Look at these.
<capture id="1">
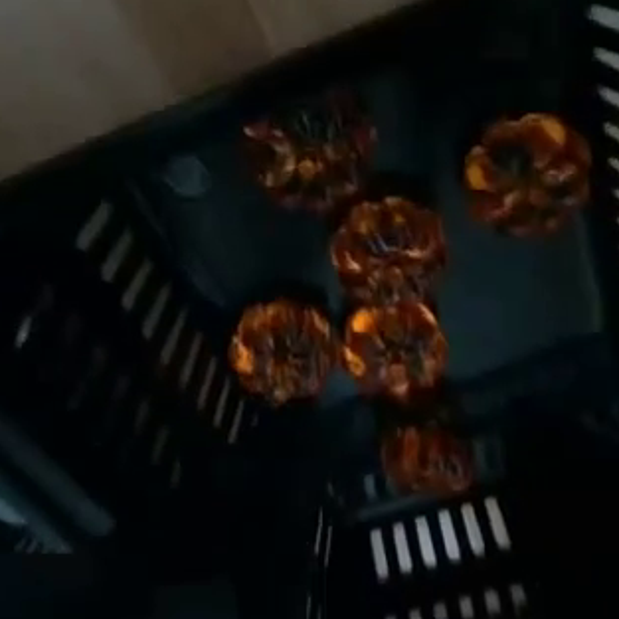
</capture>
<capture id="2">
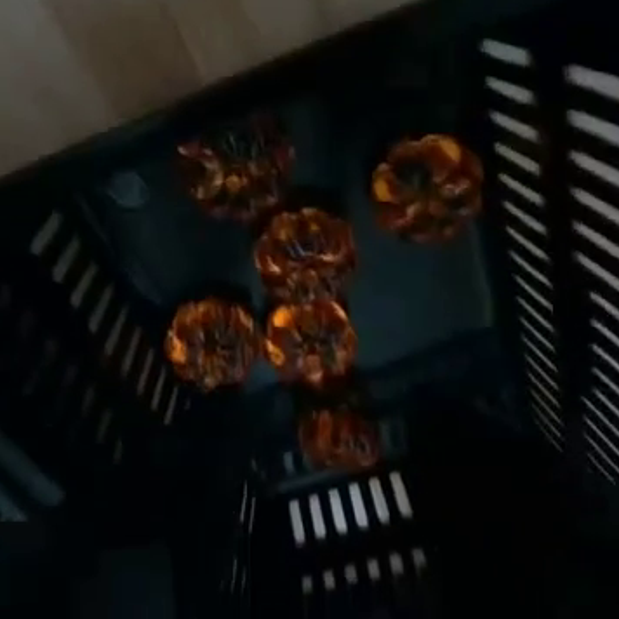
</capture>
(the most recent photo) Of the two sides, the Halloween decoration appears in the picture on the right.
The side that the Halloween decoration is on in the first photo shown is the right.
